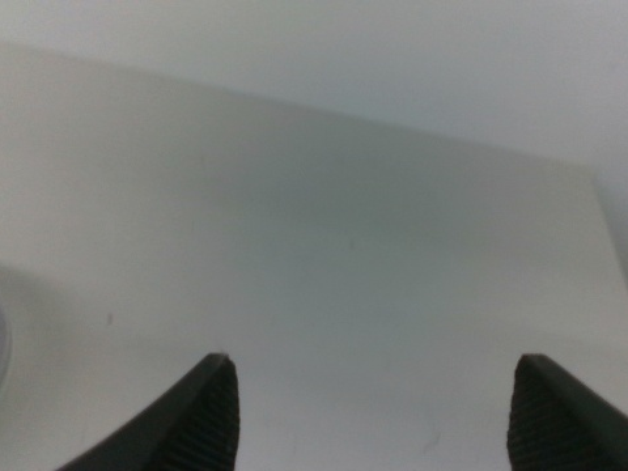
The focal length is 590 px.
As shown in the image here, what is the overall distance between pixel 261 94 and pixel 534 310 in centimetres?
37.3

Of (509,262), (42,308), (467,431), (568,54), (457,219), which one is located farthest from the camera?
(568,54)

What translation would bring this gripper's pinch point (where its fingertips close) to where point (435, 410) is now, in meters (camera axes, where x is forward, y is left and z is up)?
(0.239, -0.061, -0.074)

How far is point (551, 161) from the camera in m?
0.629

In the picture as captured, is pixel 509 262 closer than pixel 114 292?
No

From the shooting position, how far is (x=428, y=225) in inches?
19.89

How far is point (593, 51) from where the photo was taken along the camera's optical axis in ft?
1.829

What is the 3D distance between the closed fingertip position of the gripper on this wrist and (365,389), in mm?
254

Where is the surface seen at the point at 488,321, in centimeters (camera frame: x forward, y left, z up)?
(42.3, -12.6, -6.2)

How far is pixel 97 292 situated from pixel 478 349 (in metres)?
0.259

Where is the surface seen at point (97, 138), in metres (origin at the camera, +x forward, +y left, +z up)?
(0.544, 0.195, 0.088)

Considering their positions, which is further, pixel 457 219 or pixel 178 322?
pixel 457 219

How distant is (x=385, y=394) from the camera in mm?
362

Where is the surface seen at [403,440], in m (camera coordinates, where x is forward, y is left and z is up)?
(0.338, -0.052, -0.118)

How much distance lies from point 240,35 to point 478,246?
1.075 ft

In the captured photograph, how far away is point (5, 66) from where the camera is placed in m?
0.628

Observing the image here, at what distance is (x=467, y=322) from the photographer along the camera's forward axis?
1.374 feet

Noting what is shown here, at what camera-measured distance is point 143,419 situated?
0.089 metres

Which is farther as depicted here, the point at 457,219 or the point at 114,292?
the point at 457,219

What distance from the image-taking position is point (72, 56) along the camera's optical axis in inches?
26.34

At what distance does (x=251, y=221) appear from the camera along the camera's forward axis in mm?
475

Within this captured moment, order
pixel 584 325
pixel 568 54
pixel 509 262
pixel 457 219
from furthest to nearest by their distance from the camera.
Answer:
pixel 568 54, pixel 457 219, pixel 509 262, pixel 584 325

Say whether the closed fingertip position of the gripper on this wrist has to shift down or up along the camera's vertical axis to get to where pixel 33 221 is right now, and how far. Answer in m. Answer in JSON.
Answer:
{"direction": "up", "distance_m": 0.043}

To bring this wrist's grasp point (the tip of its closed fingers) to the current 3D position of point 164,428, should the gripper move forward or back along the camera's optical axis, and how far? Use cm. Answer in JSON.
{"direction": "back", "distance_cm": 3.3}

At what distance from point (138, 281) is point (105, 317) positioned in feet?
0.120

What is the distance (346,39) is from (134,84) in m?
0.228

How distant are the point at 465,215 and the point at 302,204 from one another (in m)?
0.147
